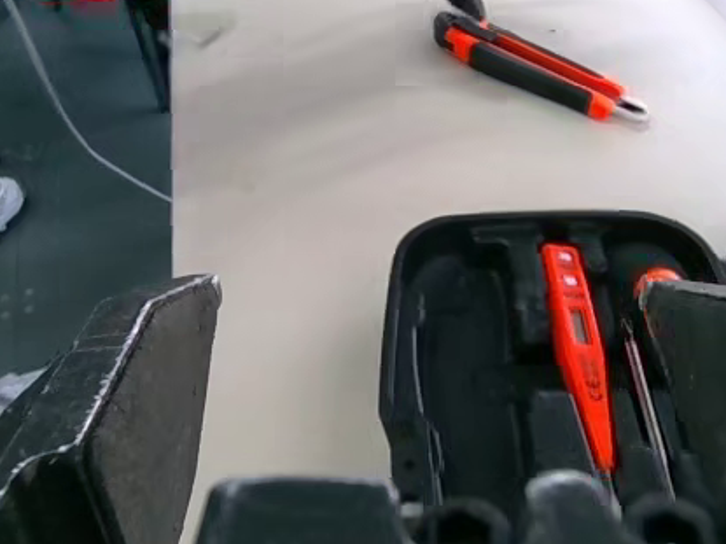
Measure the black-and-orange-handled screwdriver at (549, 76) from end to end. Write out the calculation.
True span ≈ 13.7 cm
Opposite edges: (434, 24), (644, 120)
Apparent span = sqrt((644 - 434)^2 + (120 - 24)^2) = 231 px
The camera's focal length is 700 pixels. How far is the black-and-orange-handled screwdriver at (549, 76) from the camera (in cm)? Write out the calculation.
Depth = focal length * true span / apparent span = 700 * 13.7 / 231 = 41.5 cm
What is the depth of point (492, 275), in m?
0.297
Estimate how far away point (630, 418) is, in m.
0.247
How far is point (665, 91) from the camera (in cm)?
39.7
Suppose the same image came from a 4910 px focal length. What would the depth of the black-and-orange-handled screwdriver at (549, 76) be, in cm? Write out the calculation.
Depth = focal length * true span / apparent span = 4910 * 13.7 / 231 = 291.2 cm
